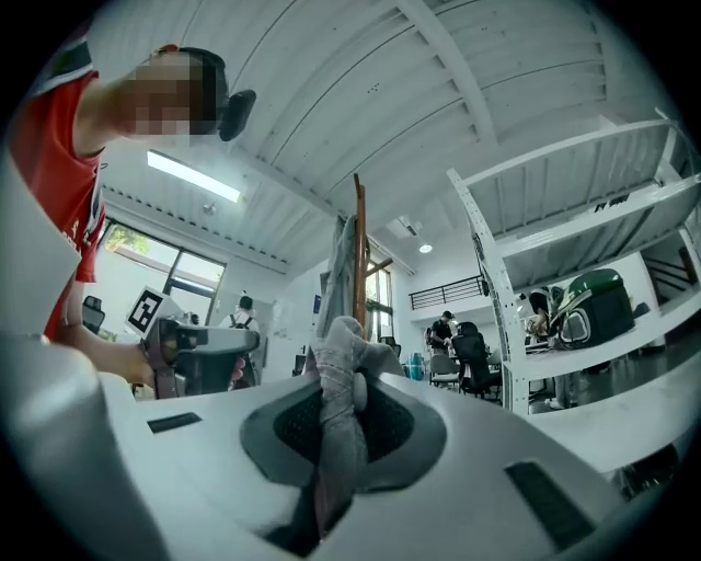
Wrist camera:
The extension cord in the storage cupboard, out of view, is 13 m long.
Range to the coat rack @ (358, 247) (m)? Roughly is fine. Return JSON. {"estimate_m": 0.5}
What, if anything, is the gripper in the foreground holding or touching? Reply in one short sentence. It seems to be touching a bunched piece of greyish cloth.
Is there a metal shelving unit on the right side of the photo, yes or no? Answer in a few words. Yes, on the right.
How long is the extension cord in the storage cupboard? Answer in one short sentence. The extension cord is 13 m long.
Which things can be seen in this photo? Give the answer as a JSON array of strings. ["person in a red shirt", "metal shelving unit", "dark green bag", "office chair", "ceiling light", "window", "hanging cloth", "wooden pole", "black-and-white square marker", "railing"]
